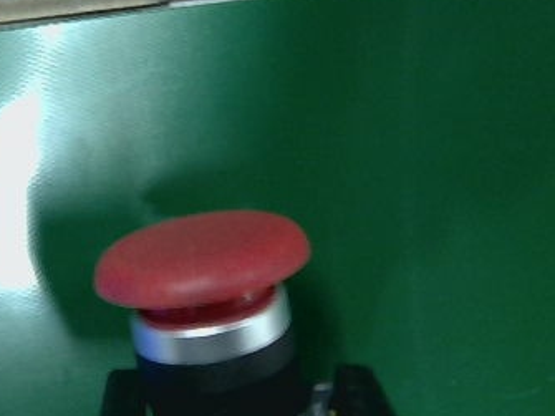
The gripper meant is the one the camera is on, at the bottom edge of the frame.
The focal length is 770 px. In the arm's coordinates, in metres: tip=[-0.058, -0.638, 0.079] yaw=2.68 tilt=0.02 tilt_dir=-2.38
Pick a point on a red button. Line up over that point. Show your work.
Red button: pixel (217, 257)
Going straight down, the gripper lands at: (251, 412)
Gap right in the image: about -0.007 m
Gap up in the image: about 0.037 m
Image right, in the arm's axes = (cos(yaw), sin(yaw)) = (cos(2.68), sin(2.68)) = (-0.895, 0.445)
Image up, in the arm's axes = (-sin(yaw), cos(yaw)) = (-0.445, -0.895)
Move = gap right * image right + gap up * image up = -0.007 * (-0.895, 0.445) + 0.037 * (-0.445, -0.895) = (-0.010, -0.036) m
Target = tip + move = (-0.058, -0.638) + (-0.010, -0.036) = (-0.068, -0.674) m
Distance to move = sqrt((-0.010)^2 + (-0.036)^2) = 0.037 m
Lined up before moving (within 0.02 m)? 0.037 >= 0.02, so no
